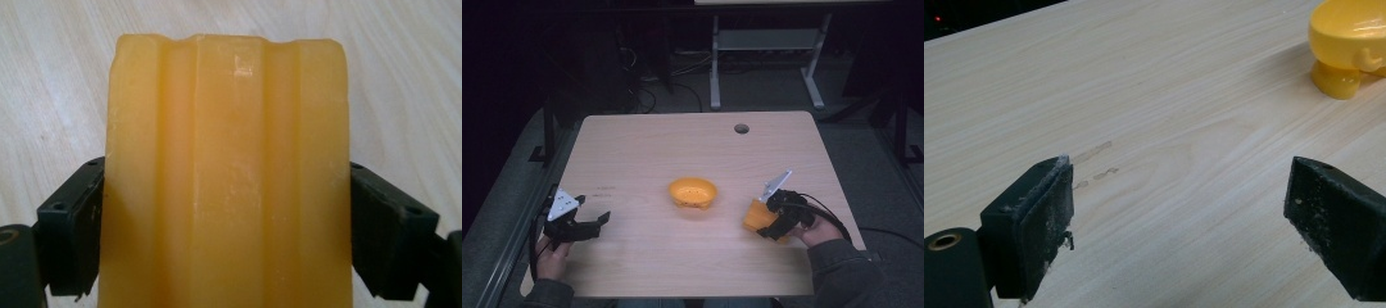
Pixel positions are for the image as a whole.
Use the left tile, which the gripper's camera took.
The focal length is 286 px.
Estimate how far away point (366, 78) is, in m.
0.146
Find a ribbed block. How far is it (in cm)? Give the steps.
Position in the image: (226, 176)
Edges: (106, 171), (350, 171)
Apparent size = 350 - 106 = 244 px
True size ≈ 6.9 cm
Depth = focal length · true size / apparent size = 286 · 6.9 / 244 = 8.1 cm
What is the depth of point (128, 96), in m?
0.080
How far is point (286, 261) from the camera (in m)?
0.077
